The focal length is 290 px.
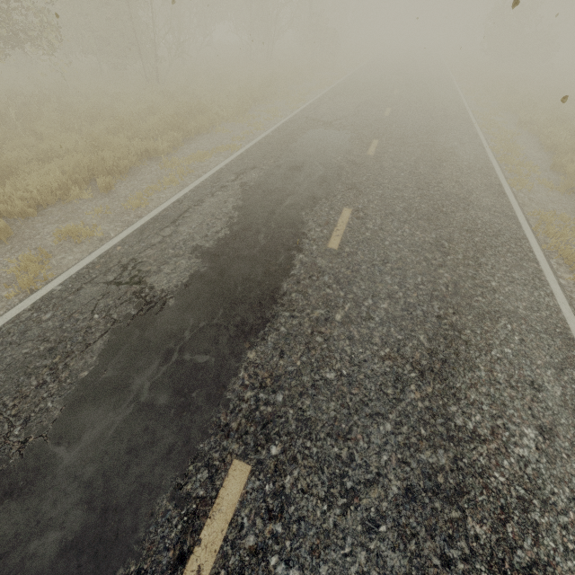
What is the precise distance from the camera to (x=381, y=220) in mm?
5727

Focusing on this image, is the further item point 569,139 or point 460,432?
point 569,139

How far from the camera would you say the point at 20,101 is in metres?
10.8

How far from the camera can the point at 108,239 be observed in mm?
5242

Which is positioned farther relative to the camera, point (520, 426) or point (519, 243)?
point (519, 243)

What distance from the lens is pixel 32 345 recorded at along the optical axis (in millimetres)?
3404

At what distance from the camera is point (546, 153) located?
1021 cm

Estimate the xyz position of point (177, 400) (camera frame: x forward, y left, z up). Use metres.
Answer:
(2.94, 1.13, -1.15)

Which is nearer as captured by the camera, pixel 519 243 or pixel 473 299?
pixel 473 299

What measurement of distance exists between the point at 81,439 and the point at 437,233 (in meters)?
6.11

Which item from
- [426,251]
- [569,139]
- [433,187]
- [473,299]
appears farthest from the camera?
[569,139]

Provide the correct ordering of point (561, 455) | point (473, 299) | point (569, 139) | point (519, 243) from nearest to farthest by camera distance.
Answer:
point (561, 455) < point (473, 299) < point (519, 243) < point (569, 139)

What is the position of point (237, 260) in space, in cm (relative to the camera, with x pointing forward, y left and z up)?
(463, 80, 44)

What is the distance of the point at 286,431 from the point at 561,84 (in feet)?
96.3

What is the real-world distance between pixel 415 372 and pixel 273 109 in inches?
494

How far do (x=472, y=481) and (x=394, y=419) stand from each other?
770 mm

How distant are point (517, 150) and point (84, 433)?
14.1m

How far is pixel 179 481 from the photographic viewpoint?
8.00 ft

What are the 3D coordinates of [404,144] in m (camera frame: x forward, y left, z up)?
(9.29, -3.79, 4.63)

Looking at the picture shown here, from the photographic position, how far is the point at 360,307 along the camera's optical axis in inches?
157

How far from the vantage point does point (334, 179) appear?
23.1ft

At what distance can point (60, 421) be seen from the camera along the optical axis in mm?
2762
